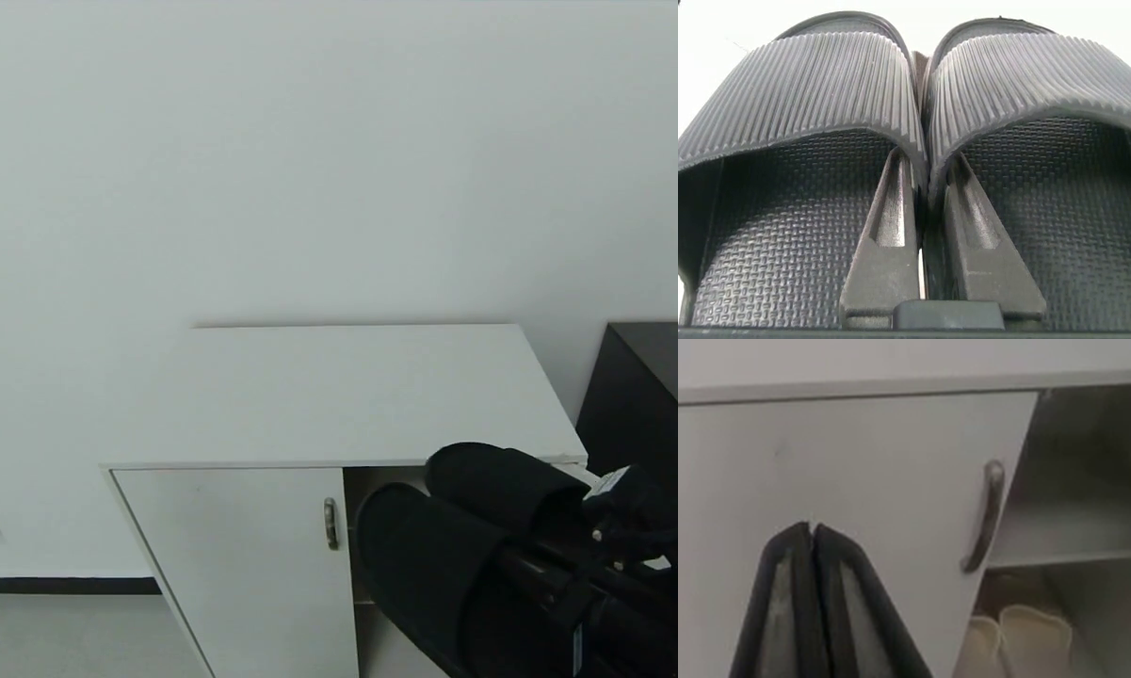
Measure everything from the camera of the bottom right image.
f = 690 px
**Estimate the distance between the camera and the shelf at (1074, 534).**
Its depth is about 68.7 centimetres.

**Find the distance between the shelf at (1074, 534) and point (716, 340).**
Approximately 39.7 centimetres.

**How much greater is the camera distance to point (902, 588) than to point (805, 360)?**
Approximately 10.0 centimetres.

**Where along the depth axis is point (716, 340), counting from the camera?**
That's 42.8 centimetres.

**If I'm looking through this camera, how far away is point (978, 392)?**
About 43.9 centimetres from the camera.

